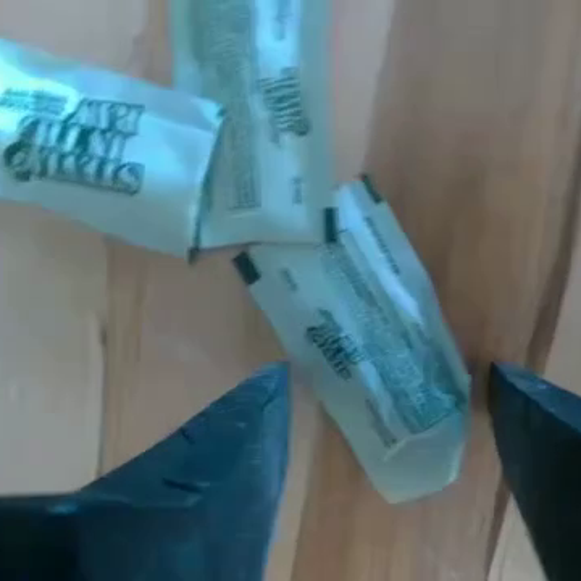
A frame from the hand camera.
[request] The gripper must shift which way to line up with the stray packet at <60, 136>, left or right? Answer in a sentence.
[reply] For alignment with the stray packet at <60, 136>, the direction of travel is left.
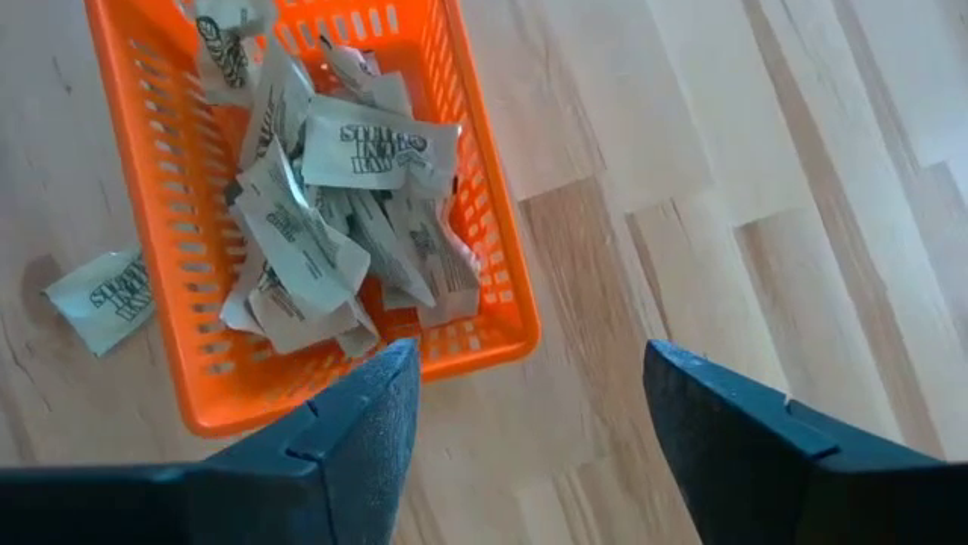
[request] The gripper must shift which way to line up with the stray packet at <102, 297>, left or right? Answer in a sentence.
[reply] For alignment with the stray packet at <102, 297>, the direction of travel is left.
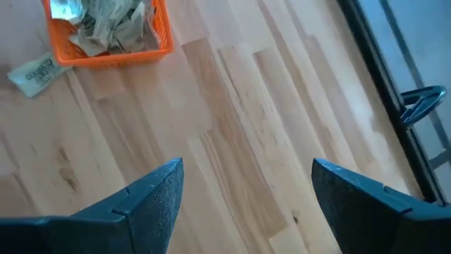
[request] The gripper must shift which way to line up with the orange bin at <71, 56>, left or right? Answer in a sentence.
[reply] For alignment with the orange bin at <71, 56>, the direction of travel is left.
